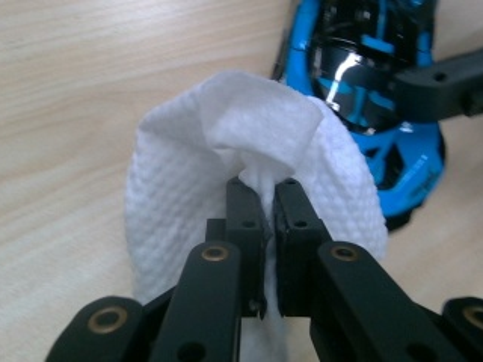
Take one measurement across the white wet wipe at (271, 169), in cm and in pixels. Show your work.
True size ≈ 6.6 cm
Edge pixels: (126, 198), (360, 152)
Size in pixels = √((360 − 126)² + (198 − 152)²) = 238 px
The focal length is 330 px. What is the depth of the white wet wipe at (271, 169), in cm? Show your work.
Distance = focal length × true size ÷ size in pixels = 330 × 6.6 ÷ 238 = 9.2 cm
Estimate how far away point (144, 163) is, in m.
0.087
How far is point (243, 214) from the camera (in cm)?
7.6
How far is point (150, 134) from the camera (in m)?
0.087
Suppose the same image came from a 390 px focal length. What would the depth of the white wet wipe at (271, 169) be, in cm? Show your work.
Distance = focal length × true size ÷ size in pixels = 390 × 6.6 ÷ 238 = 10.8 cm
